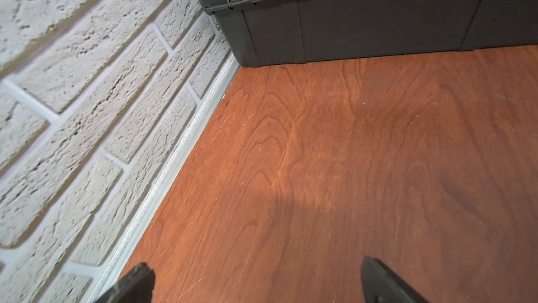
Prompt: The black toolbox @ (375, 8): nearer than 60 cm to the end effector's fingertips?
Response: yes

